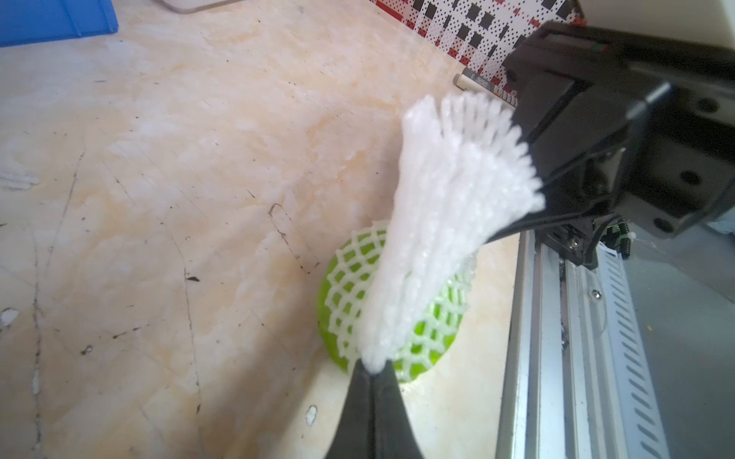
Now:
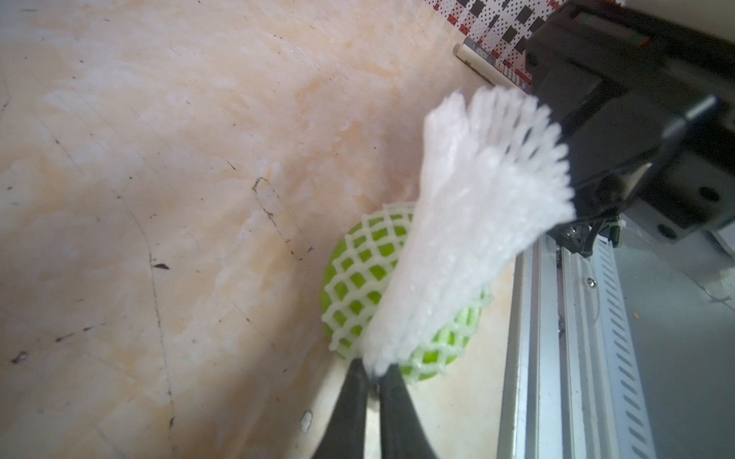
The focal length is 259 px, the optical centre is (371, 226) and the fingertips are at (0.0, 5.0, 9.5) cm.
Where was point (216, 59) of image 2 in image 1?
[240, 107]
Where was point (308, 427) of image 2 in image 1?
[313, 420]
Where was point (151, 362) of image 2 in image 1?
[183, 357]
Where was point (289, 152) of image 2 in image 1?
[300, 180]
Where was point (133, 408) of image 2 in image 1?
[169, 394]
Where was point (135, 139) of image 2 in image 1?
[175, 176]
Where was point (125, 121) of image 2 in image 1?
[168, 162]
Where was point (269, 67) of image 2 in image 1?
[284, 109]
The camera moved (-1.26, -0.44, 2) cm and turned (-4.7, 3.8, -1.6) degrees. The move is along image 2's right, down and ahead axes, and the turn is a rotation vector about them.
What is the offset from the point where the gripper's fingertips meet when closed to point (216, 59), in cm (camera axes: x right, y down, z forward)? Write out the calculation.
Match in image 1: (240, 107)
Lens distortion: small, but non-square pixels can throw off triangulation
Estimated depth: about 19.6 cm
Right of the camera: about -11.8 cm
Down from the camera: about -11.9 cm
Offset = (right, down, depth) - fingertips = (-11.8, -11.9, 19.6) - (0.0, 5.0, 9.5) = (-11.8, -16.9, 10.1) cm
Between the fingers? no
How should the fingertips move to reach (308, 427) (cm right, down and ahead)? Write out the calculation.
Match in image 1: (313, 420)
Lens distortion: small
Corrected for the turn = (313, 420) rotated by (4.7, -3.8, 1.6) degrees = (293, 390)
Disparity in y = 390 - 427 = -37 px
Pixels from centre = 390 - 226 = 164 px
Depth = (focal length * move down - pixels from centre * move ahead) / disparity = (259 * (-0.44) - 164 * 2) / (-37) = (-113.96 - 328) / (-37) = -441.96 / (-37) = 11.9 cm
Right of the camera: about -2.9 cm
Down from the camera: about 8.7 cm
Offset = (right, down, depth) - fingertips = (-2.9, 8.7, 11.9) - (0.0, 5.0, 9.5) = (-2.9, 3.7, 2.4) cm
Between the fingers? no
